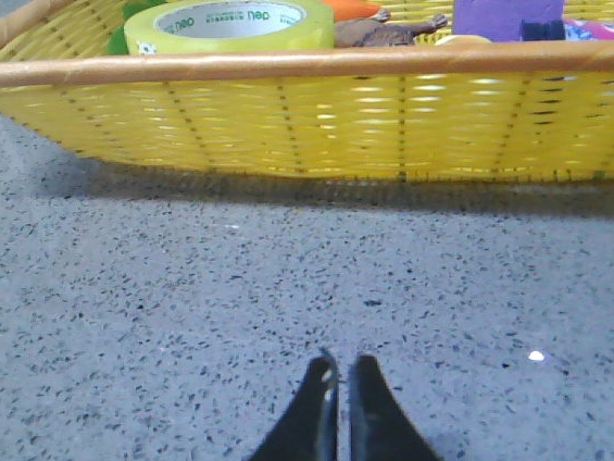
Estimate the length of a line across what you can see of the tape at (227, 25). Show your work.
Physical span ≈ 11.0 cm
Edge pixels: (123, 27), (334, 24)
Span in pixels = √((334 − 123)² + (27 − 24)²) = 211 px
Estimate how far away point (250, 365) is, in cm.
17.3
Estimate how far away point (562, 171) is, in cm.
22.9
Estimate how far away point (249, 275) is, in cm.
20.8
